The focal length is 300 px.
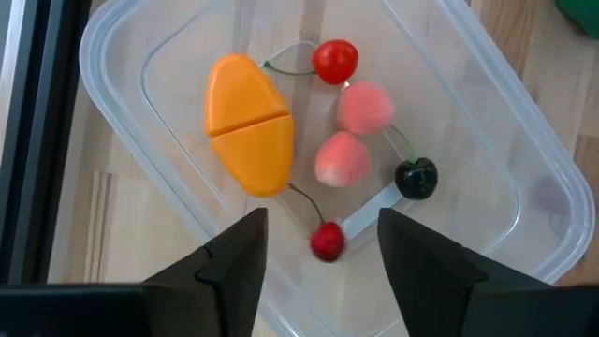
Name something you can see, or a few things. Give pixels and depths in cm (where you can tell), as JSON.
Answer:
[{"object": "dark berry", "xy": [414, 178], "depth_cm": 17.2}, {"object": "clear tupperware", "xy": [487, 140]}]

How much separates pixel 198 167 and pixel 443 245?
0.151 metres

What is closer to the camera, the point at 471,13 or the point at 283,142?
the point at 283,142

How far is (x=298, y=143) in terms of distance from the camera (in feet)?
0.623

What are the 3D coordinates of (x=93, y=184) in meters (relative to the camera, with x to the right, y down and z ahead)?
(-0.128, 0.008, 0.185)

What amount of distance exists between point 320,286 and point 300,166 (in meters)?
0.079

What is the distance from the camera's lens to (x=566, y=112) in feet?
0.648

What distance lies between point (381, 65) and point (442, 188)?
0.288 feet

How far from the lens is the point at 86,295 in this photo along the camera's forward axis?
33 mm

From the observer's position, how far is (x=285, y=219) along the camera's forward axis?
192 millimetres

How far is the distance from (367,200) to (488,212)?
0.267ft

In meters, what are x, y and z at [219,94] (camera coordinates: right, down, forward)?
(-0.041, -0.039, 0.151)

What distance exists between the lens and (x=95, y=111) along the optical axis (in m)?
0.183

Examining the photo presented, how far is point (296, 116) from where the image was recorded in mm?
189

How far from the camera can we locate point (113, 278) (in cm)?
18.8

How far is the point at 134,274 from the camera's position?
18.9 centimetres

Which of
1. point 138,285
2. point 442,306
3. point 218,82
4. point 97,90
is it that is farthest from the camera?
point 97,90

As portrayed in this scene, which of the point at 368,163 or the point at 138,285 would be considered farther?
the point at 368,163
